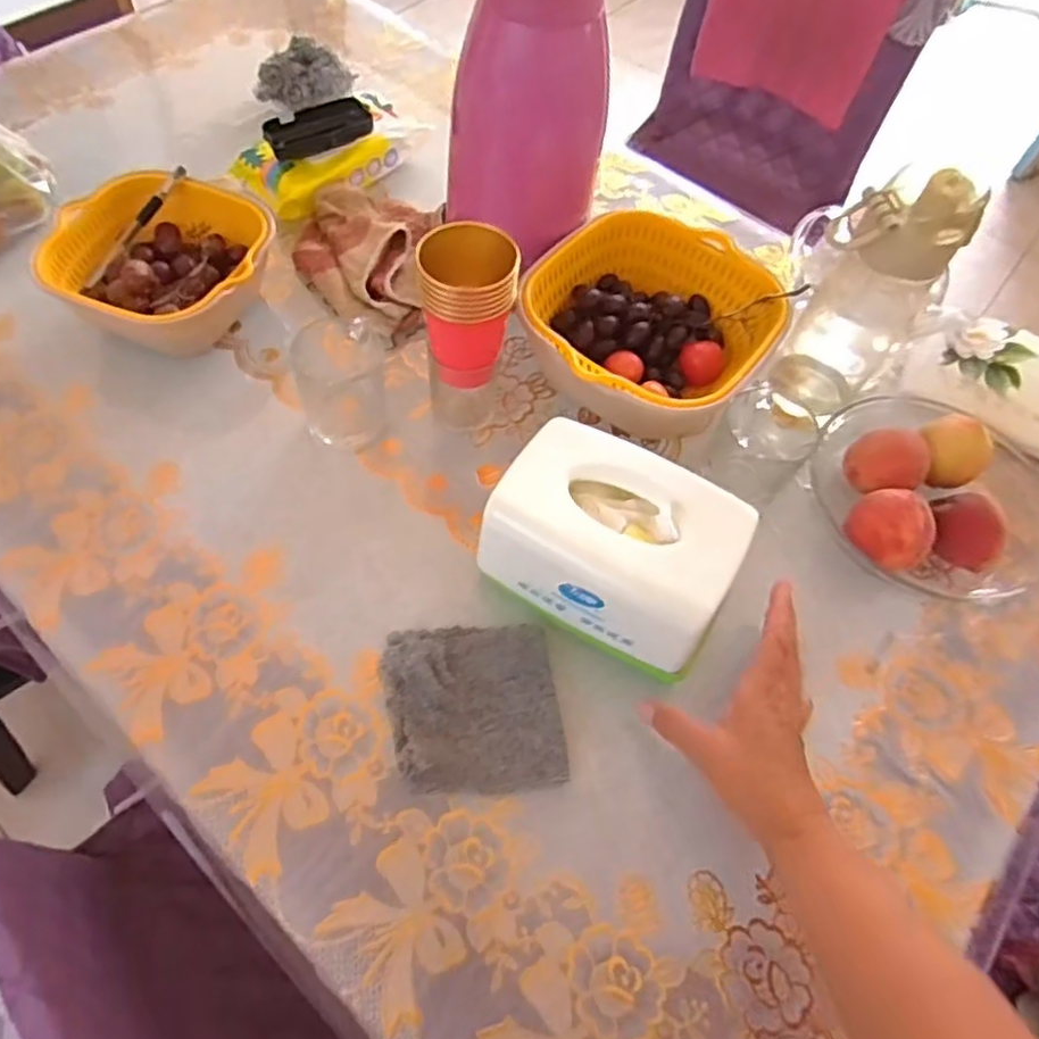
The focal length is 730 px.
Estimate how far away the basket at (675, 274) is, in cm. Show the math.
Edges: (545, 256), (730, 404)
Physical size across the view ≈ 21.0 cm
Apparent size = √((730 - 545)² + (404 - 256)²) = 237 px
Depth = focal length × physical size / apparent size = 730 × 21.0 / 237 = 64.7 cm
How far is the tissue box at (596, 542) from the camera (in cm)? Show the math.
Edges: (497, 482), (723, 601)
Physical size across the view ≈ 18.5 cm
Apparent size = √((723 - 497)² + (601 - 482)²) = 255 px
Depth = focal length × physical size / apparent size = 730 × 18.5 / 255 = 53.0 cm
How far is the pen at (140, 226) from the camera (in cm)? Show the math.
Edges: (184, 168), (88, 287)
Physical size across the view ≈ 13.9 cm
Apparent size = √((184 - 88)² + (287 - 168)²) = 153 px
Depth = focal length × physical size / apparent size = 730 × 13.9 / 153 = 66.3 cm
